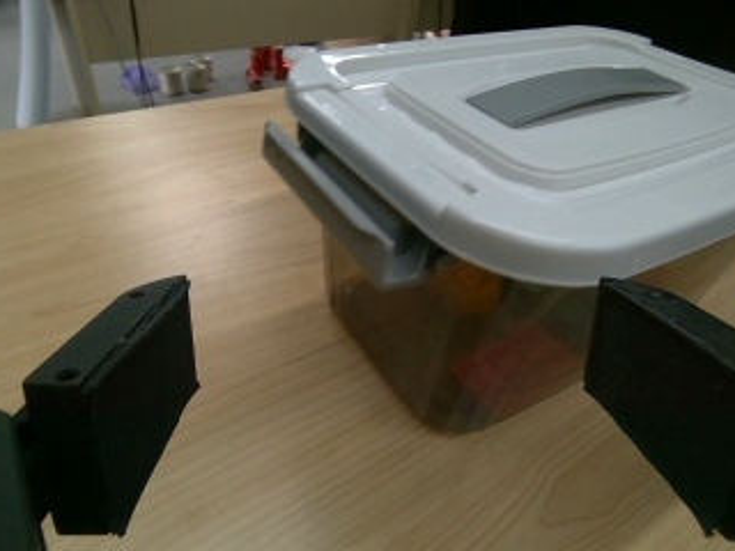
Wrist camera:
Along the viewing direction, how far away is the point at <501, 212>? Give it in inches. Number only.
5.7
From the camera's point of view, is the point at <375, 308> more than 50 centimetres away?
No.
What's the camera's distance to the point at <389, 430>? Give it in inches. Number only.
9.3
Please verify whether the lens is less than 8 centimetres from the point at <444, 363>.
No.
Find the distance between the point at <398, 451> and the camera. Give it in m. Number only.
0.228
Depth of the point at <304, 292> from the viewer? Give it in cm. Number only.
30.0
